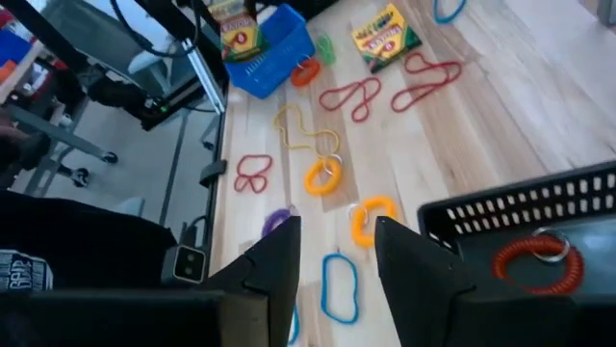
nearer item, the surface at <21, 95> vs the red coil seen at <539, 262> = red coil seen at <539, 262>
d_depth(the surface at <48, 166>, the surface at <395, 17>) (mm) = 2868
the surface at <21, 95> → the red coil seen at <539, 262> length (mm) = 4517
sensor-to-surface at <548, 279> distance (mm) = 220
